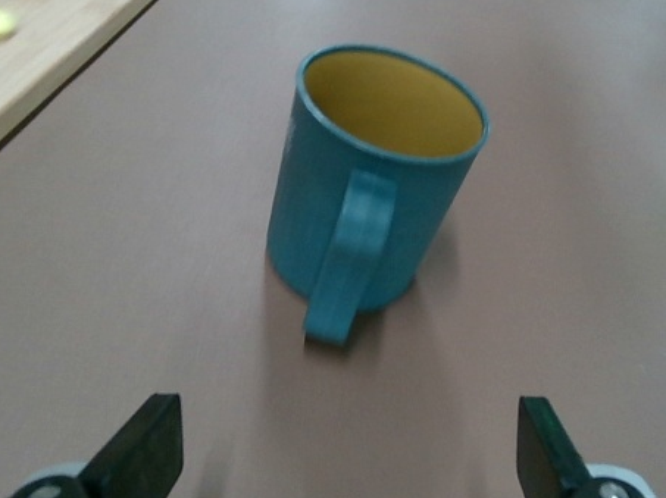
(1) Next: overall length of the cup. Report lengths in millimeters.
Solution: 116mm
(2) The cup is how far from the camera in millimeters?
Solution: 210mm
(3) gripper aperture needed for the cup in millimeters?
Solution: 71mm
